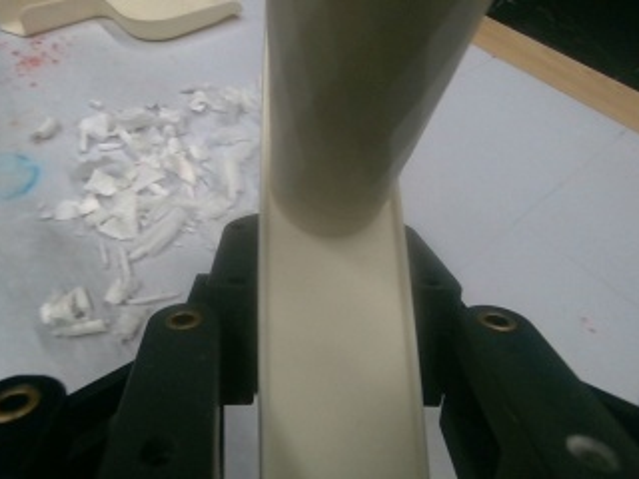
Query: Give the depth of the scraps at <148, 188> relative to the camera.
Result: 10.0 in
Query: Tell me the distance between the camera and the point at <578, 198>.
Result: 11.7 in
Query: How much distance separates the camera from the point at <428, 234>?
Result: 10.4 in
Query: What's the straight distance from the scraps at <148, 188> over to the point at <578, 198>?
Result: 10.8 in
